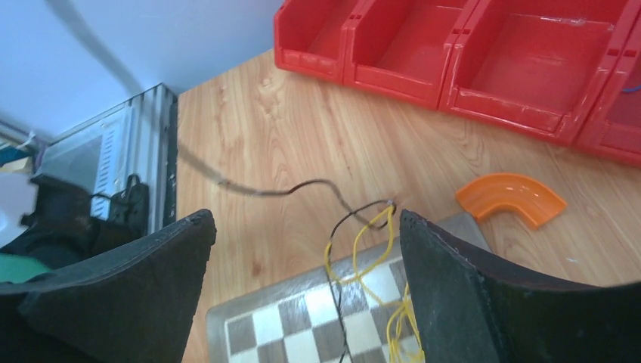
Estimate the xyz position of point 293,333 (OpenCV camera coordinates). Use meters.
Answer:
(-0.022, 0.143, 0.302)

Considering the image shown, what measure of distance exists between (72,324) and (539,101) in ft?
1.307

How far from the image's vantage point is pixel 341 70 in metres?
0.394

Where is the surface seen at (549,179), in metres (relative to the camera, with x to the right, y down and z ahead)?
(0.217, 0.000, 0.300)

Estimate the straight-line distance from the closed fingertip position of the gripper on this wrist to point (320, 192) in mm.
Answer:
235

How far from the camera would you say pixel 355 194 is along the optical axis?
0.366 meters

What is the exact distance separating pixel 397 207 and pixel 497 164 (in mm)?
107

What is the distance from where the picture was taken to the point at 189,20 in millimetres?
507

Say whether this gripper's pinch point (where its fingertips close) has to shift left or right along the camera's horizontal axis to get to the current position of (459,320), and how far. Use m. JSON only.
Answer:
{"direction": "right", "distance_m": 0.043}

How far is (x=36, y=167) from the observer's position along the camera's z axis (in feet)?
2.073

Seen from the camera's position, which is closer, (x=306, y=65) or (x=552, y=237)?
(x=552, y=237)

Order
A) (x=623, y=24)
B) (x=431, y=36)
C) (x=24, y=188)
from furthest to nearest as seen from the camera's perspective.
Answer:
(x=431, y=36), (x=24, y=188), (x=623, y=24)

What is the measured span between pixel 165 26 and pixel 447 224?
503 mm

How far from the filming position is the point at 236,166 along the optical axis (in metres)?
0.450

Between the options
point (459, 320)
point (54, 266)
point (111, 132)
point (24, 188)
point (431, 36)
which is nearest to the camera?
point (459, 320)

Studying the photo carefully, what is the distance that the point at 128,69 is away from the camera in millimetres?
560

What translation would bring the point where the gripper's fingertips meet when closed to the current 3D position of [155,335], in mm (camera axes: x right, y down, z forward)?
(-42, 28, -54)

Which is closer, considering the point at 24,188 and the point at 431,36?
the point at 24,188

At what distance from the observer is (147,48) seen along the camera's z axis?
0.534m

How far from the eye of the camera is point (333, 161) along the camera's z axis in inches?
15.53

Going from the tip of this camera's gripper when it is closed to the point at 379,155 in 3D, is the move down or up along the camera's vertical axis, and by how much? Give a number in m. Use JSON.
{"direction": "up", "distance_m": 0.046}

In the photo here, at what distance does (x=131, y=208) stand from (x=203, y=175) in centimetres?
12.1

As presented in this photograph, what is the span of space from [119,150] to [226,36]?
0.886ft

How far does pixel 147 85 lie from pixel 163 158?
0.578 feet

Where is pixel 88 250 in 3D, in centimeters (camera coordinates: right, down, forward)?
(-27.0, 8.4, 37.8)

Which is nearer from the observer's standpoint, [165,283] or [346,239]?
[165,283]

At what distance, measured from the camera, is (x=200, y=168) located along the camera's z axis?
18.71 inches
